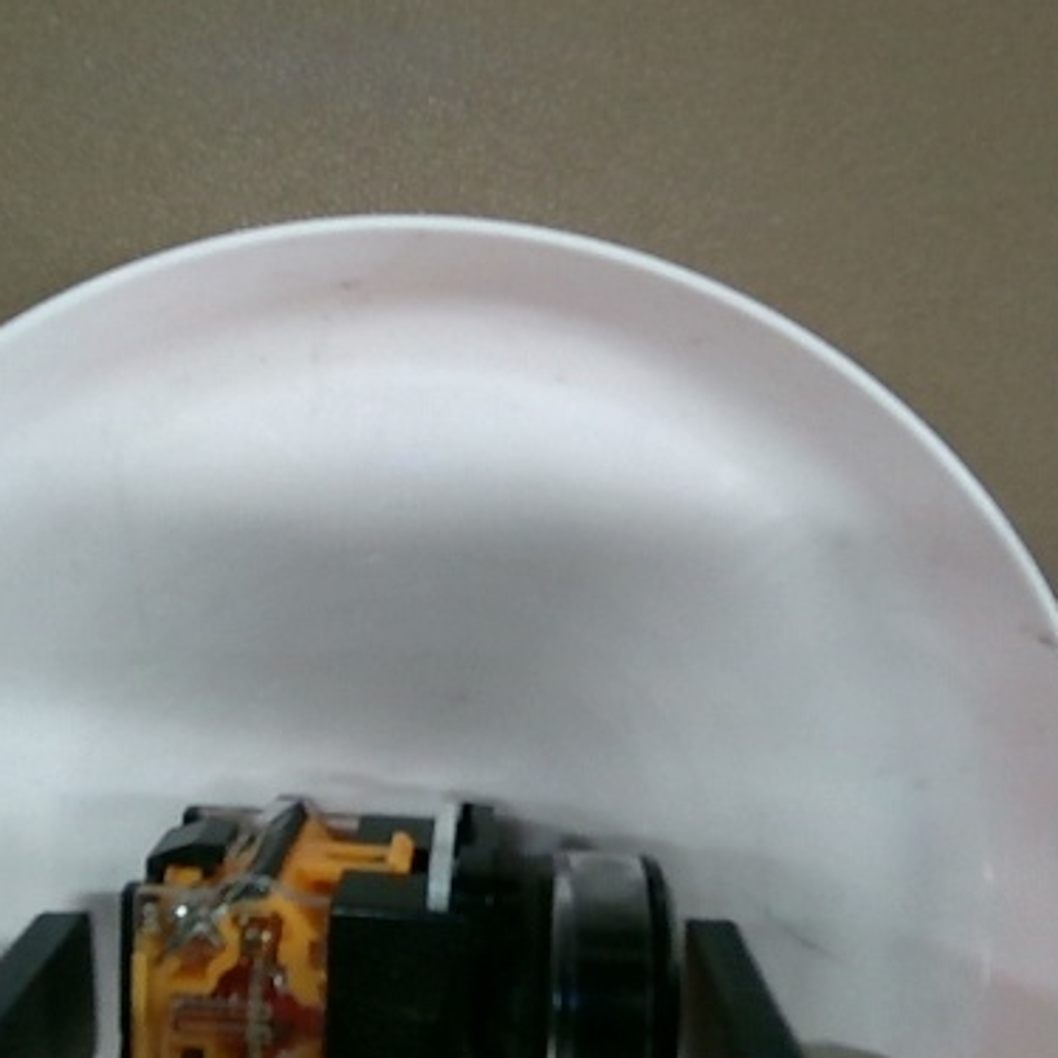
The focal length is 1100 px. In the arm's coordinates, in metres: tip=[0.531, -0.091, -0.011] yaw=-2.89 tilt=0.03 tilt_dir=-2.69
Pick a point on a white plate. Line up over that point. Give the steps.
White plate: pixel (354, 512)
Where the gripper would land: (397, 954)
Offset right in the image ≈ -0.004 m
Offset up in the image ≈ 0.067 m
Image right, in the arm's axes = (cos(yaw), sin(yaw)) = (cos(-2.89), sin(-2.89)) = (-0.969, -0.249)
Image up, in the arm's axes = (-sin(yaw), cos(yaw)) = (0.249, -0.969)
Move = offset right * image right + offset up * image up = -0.004 * (-0.969, -0.249) + 0.067 * (0.249, -0.969) = (0.021, -0.064) m
Target = tip + move = (0.531, -0.091) + (0.021, -0.064) = (0.552, -0.155) m
Distance to move = sqrt(0.021^2 + (-0.064)^2) = 0.067 m
Lined up before moving (within 0.02 m)? 0.067 >= 0.02, so no
